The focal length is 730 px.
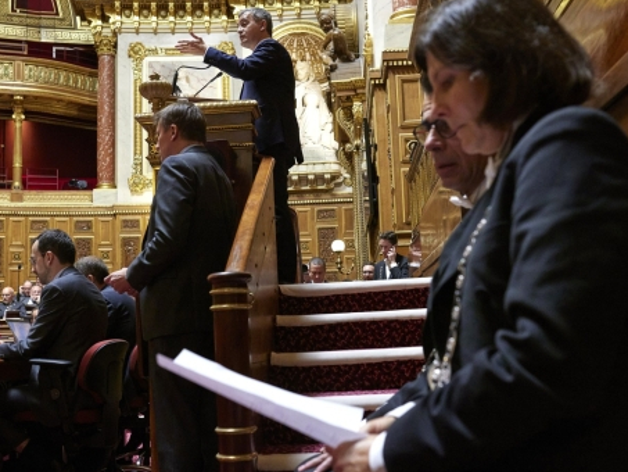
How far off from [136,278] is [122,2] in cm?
1540

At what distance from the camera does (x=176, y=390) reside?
2.68 metres

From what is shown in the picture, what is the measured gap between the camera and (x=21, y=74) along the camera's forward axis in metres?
17.8

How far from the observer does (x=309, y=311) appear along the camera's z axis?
366cm

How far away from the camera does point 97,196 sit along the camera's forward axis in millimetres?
16522

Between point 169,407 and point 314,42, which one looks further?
point 314,42

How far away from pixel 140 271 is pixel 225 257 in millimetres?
384

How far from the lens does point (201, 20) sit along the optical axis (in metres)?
16.7

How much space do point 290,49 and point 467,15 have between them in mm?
15199

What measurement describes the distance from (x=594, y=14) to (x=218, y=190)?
1526 mm

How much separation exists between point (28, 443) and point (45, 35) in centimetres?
1719

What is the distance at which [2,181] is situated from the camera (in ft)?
61.0

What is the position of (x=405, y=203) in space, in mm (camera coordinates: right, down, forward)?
(902, -321, 7193)

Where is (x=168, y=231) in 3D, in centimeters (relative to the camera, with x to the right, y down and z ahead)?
(-55, -2, 276)

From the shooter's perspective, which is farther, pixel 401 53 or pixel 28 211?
pixel 28 211

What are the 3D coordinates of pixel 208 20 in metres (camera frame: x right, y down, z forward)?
(-2.42, -4.95, 16.72)

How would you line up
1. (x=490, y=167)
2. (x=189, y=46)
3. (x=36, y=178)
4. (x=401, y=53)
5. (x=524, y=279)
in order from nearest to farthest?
(x=524, y=279) → (x=490, y=167) → (x=189, y=46) → (x=401, y=53) → (x=36, y=178)

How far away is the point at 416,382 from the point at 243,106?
271cm

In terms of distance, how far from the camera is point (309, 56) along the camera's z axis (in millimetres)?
15624

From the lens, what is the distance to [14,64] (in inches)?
698

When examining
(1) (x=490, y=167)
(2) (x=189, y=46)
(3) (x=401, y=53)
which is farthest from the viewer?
(3) (x=401, y=53)

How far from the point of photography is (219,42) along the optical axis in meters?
16.5

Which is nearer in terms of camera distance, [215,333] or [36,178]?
[215,333]
